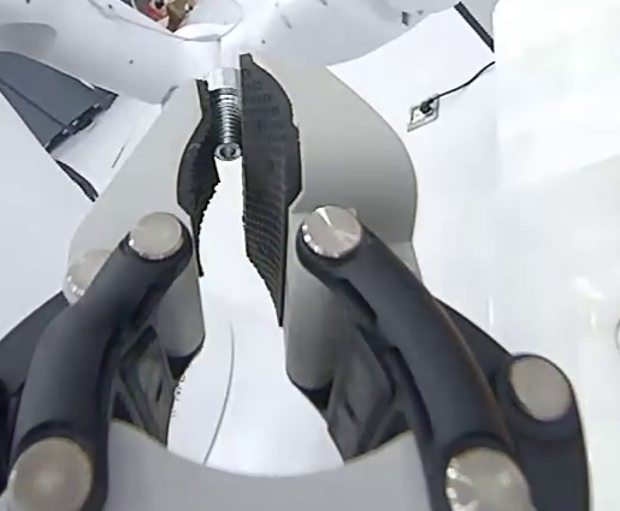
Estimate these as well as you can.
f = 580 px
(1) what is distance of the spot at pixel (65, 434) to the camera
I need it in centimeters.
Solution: Around 6.7 cm
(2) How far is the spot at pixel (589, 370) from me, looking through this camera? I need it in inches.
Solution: Around 16.3 in
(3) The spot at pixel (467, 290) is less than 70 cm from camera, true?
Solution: Nope
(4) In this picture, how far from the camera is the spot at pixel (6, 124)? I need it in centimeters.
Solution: Around 34.7 cm
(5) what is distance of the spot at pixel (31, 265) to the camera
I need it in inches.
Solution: Around 13.9 in
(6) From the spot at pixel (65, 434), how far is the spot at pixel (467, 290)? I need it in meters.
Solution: Around 1.272 m
